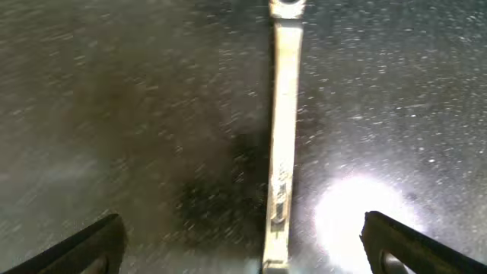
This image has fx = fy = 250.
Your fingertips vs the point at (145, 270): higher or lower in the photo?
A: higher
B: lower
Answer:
A: higher
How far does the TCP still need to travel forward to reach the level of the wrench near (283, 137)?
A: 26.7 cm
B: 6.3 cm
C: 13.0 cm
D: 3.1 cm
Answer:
B: 6.3 cm
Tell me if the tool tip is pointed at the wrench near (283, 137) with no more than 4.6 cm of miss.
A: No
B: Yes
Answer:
B: Yes
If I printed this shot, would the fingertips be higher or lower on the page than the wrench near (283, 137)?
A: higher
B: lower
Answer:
B: lower
